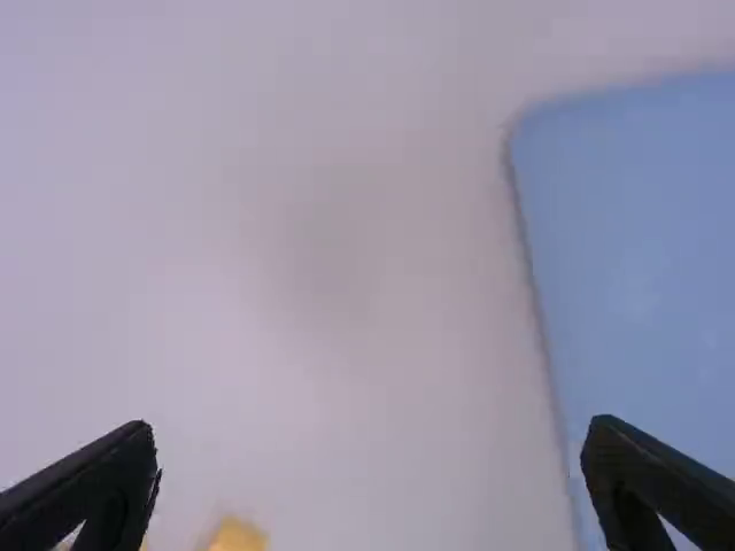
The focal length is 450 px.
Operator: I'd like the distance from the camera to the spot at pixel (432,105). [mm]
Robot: 296
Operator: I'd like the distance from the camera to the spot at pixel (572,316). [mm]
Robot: 311
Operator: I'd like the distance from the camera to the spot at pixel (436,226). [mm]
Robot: 303
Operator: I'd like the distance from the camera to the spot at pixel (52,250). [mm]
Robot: 280
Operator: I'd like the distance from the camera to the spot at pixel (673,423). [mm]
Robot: 327
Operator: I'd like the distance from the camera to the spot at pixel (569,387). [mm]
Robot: 314
